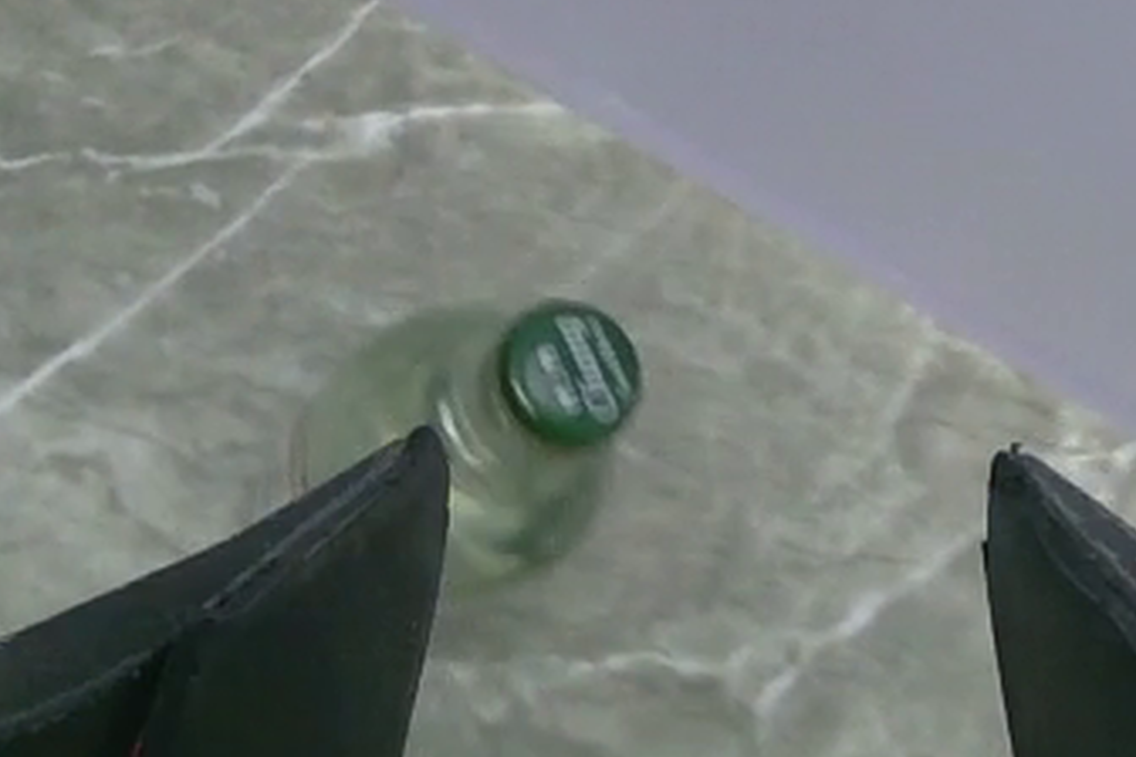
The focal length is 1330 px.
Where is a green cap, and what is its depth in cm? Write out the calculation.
Location: (573, 370)
Edge pixels: (518, 320), (623, 425)
Apparent span = sqrt((623 - 518)^2 + (425 - 320)^2) = 148 px
Actual span ≈ 2.6 cm
Depth = focal length * actual span / apparent span = 1330 * 2.6 / 148 = 23.4 cm
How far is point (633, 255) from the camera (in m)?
0.444
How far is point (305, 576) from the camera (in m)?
0.106
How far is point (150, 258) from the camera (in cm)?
36.8
